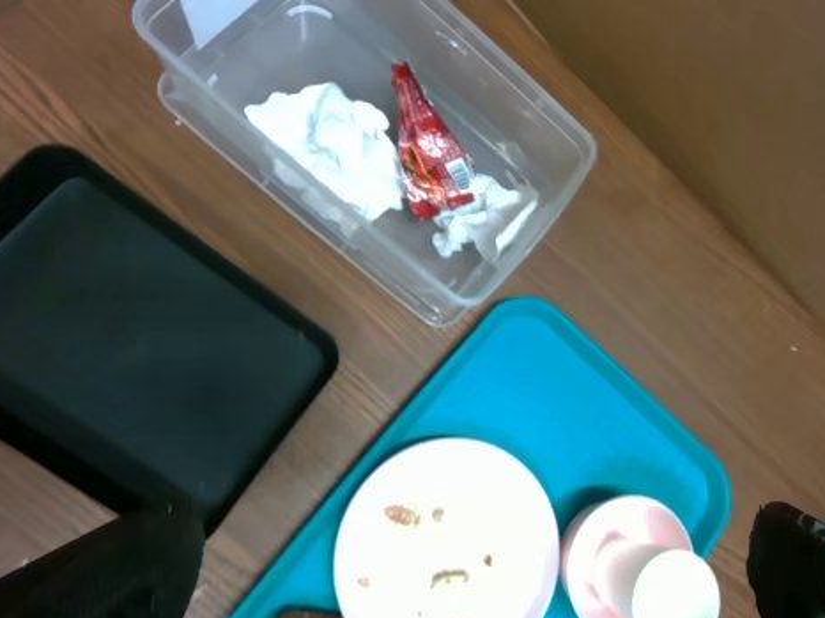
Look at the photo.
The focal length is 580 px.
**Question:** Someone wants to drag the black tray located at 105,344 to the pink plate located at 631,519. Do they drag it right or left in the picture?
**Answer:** right

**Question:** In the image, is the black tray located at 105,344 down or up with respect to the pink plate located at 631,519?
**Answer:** up

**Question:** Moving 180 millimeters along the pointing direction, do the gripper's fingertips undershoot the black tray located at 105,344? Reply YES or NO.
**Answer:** YES.

